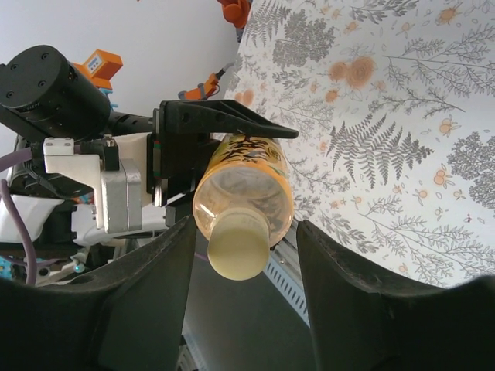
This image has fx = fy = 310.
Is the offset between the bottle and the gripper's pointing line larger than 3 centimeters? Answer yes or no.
No
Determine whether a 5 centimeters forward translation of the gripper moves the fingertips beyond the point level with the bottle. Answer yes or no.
Yes
